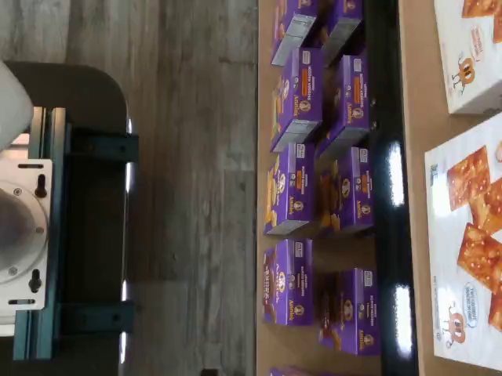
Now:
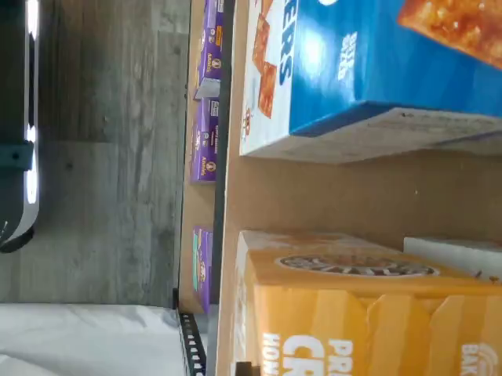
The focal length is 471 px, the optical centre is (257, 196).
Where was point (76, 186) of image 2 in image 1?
[146, 329]
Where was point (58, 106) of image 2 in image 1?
[130, 247]
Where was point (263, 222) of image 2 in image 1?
out of view
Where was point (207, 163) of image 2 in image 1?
[295, 307]
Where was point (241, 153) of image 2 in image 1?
[439, 354]
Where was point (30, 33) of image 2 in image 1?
[127, 192]
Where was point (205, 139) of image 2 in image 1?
[292, 282]
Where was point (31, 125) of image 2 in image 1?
[124, 279]
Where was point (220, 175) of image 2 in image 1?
[395, 366]
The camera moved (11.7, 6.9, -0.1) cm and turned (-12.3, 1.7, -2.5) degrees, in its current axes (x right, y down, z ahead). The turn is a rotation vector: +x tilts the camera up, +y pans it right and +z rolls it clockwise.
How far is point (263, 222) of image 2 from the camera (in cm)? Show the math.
In image 1: out of view, so can't triangulate
Estimated depth ~ 33.9 cm
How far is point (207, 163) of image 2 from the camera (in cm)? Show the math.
In image 1: (295, 307)
Lens distortion: small
Corrected for the turn = (295, 307) rotated by (12.3, -1.7, 2.5) degrees = (278, 205)
Parallax in x = 278 - 207 = 71 px
Pixels from centre = 278 - 257 = 21 px
Depth = (focal length * move right - pixels from centre * move ahead) / parallax = (471 * 11.7 - 21 * (-0.1)) / 71 = (5510.7 - (-2.1)) / 71 = 5512.8 / 71 = 77.6 cm
